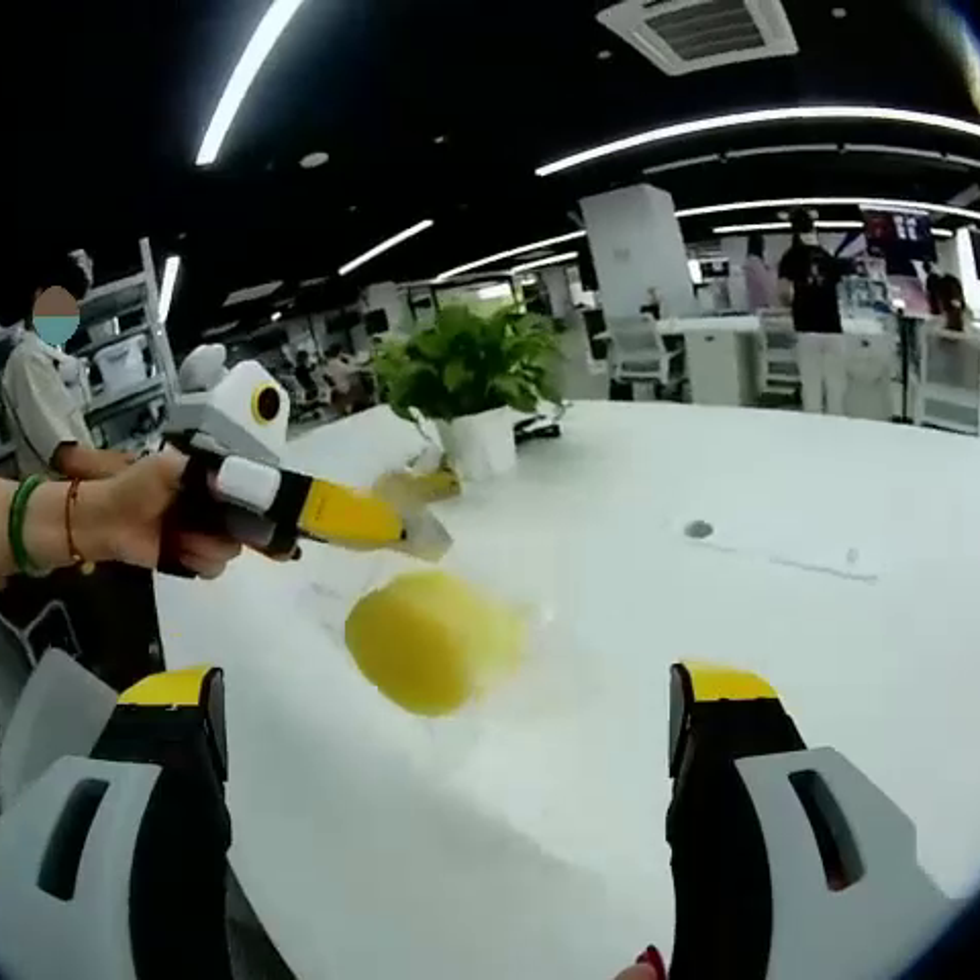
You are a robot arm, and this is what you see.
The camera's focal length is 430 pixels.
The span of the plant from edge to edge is 19.1 cm.
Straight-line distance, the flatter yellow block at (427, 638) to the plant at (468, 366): 60.6 cm.
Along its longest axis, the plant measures 34.8 cm.
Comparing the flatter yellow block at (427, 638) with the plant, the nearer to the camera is the flatter yellow block.
